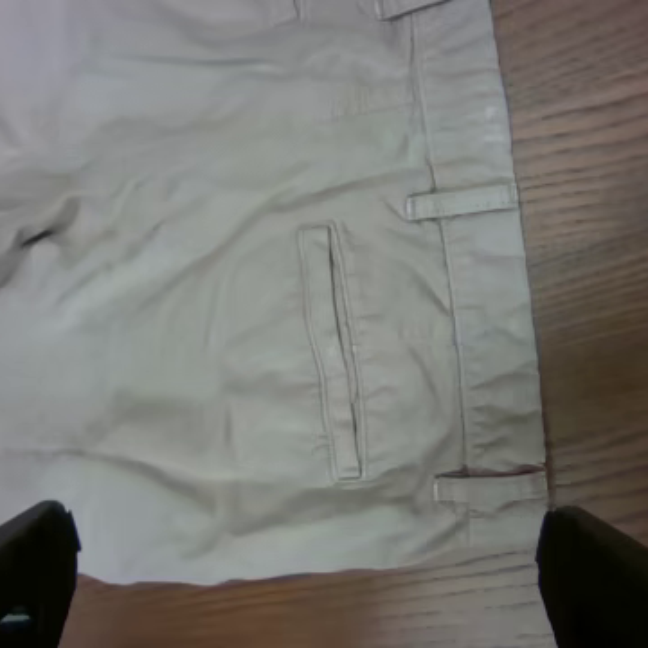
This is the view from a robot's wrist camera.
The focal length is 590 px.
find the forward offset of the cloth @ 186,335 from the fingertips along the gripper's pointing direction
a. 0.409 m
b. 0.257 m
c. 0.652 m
b
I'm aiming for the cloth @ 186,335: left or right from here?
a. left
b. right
a
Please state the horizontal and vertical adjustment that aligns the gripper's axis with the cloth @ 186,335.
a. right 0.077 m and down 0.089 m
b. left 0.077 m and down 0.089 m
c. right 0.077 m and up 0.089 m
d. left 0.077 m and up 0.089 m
b
